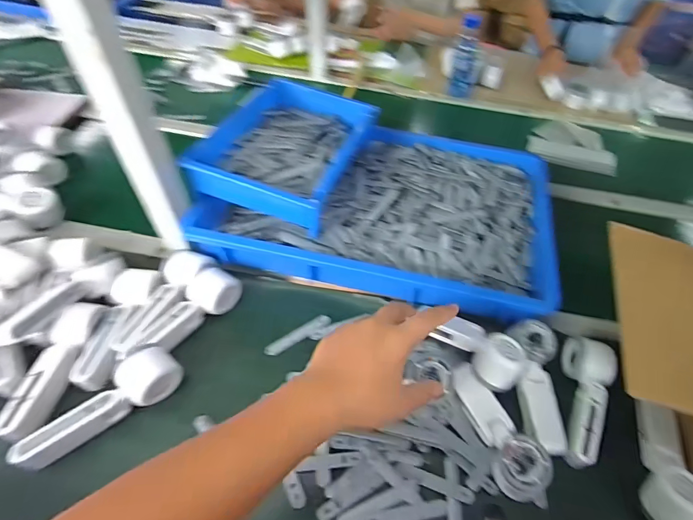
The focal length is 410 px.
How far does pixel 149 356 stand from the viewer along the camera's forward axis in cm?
55.0

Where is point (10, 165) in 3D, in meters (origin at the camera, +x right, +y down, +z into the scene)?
(-0.628, -0.184, 0.850)

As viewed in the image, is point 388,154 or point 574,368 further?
point 388,154

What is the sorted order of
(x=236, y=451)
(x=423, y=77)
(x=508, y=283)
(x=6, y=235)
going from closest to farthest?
(x=236, y=451)
(x=508, y=283)
(x=6, y=235)
(x=423, y=77)

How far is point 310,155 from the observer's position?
68.4 centimetres

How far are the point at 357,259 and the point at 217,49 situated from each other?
41.24 inches

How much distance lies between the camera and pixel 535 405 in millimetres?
531

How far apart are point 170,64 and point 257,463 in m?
1.124

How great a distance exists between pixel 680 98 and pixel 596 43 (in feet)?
0.994

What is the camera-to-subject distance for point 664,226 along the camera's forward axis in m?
1.008

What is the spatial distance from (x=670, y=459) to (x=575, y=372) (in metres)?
0.139

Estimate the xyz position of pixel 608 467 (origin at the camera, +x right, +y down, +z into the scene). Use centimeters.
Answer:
(35.0, 27.5, 52.6)

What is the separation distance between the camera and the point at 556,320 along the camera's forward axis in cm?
80.8

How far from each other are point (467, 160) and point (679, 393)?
519 millimetres

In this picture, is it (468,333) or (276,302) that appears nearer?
(468,333)

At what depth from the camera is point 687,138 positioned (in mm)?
1066

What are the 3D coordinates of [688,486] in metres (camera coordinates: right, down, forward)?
(0.400, 0.264, 0.452)

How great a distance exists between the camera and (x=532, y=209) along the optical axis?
0.703 meters

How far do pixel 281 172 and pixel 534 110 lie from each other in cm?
83.6

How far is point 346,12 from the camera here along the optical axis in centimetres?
127.4

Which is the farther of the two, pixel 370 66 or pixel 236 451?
pixel 370 66

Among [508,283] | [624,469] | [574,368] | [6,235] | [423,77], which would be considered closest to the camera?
[624,469]

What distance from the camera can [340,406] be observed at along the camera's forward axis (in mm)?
345
